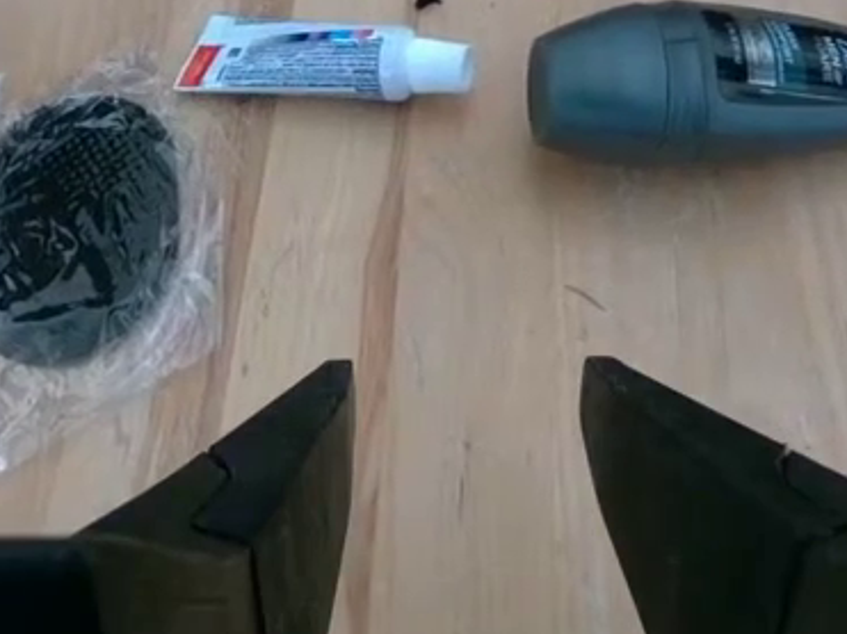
Q1. A crop window starts centred on the image; to bring it closer to the white printed tube, should it slide left or right?
A1. left

Q2. Pushing the white printed tube leftward: does that bring it nearer the image centre?
A2. no

Q3. For the dark grey bottle at pixel (676, 83) to come early in a sideways sweep across the picture, which side should the sweep start on, left or right?
A3. right

